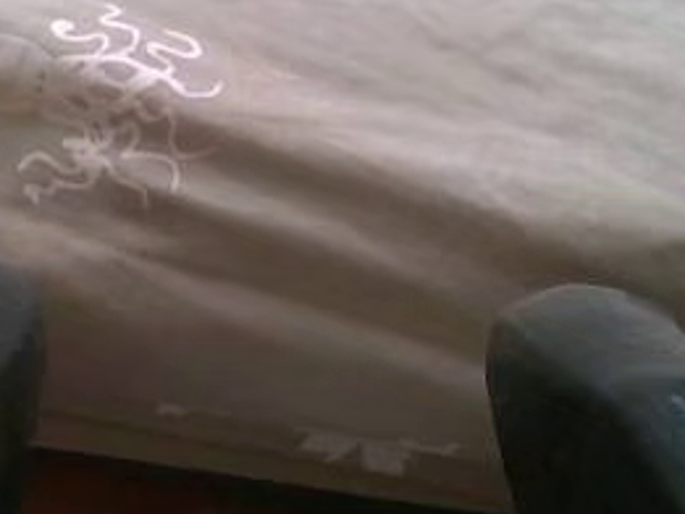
How far does the surface at (565,103) lie from the point of view of this shot?
1. 305 mm
2. 141 mm
1.
distance camera the surface at (597,200)
1. 154 mm
2. 302 mm
2.
How far away from the viewer does the surface at (670,287) sit?
1. 647 mm
2. 69 mm
3. 145 mm
4. 306 mm
4.
So how far away from us is the surface at (295,300) in this picture?
1. 480 mm
2. 747 mm
3. 308 mm
4. 198 mm
3.
Let me know the depth of the surface at (300,216).
1. 299 mm
2. 651 mm
1.
Estimate how far from the lens the surface at (631,174) is.
1. 209 mm
2. 302 mm
2.
Depth reading at the surface at (505,208)?
1. 194 mm
2. 301 mm
2.
